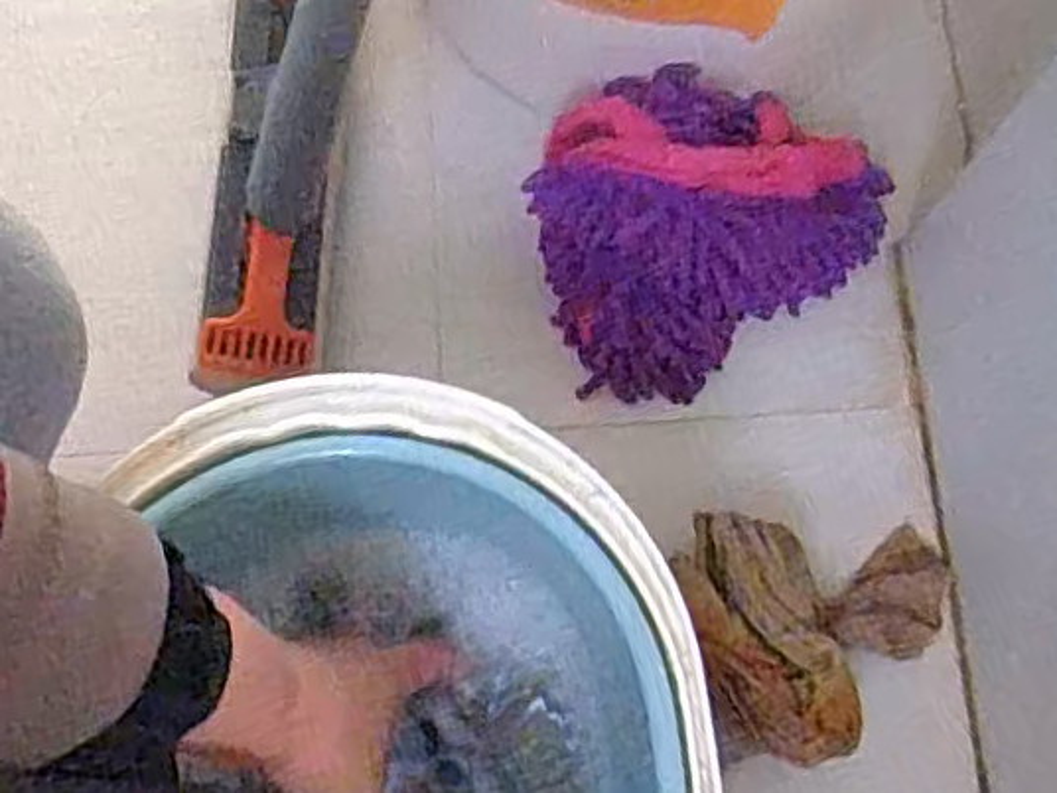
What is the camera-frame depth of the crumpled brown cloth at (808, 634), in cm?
53.8
